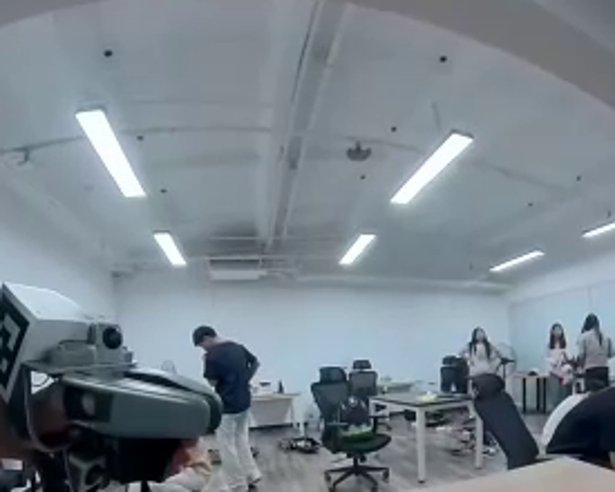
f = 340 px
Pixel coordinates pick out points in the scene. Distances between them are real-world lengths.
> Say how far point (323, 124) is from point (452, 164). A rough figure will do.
approximately 5 ft
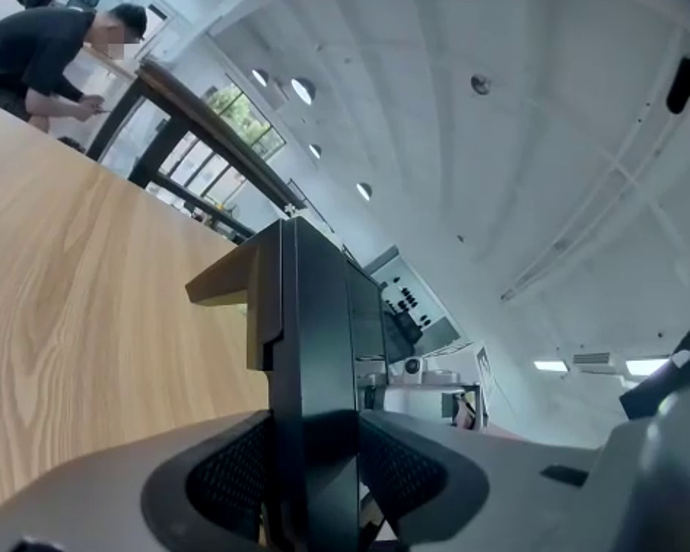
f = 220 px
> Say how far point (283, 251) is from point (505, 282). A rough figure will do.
approximately 19 ft
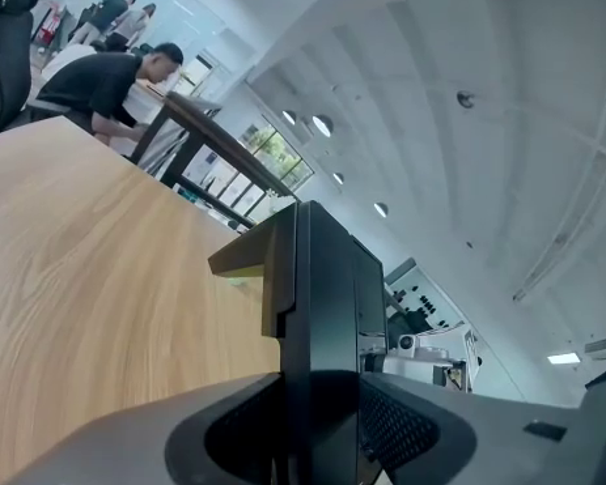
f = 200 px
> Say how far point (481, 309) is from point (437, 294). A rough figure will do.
approximately 6 ft
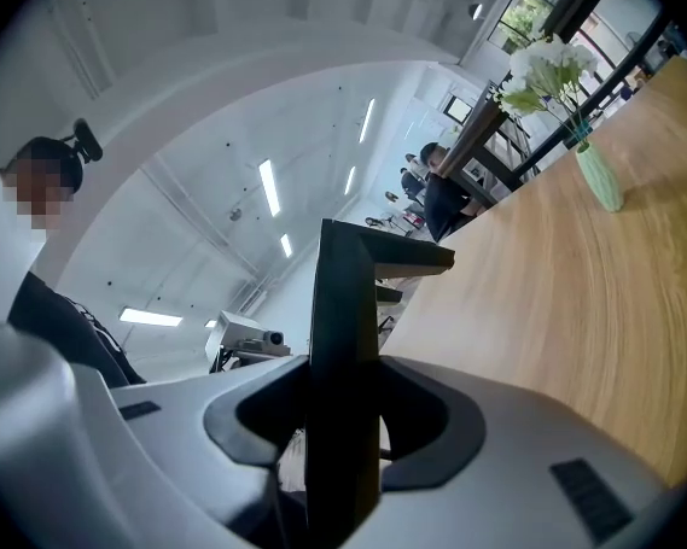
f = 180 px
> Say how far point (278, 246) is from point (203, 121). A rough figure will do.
approximately 13 ft
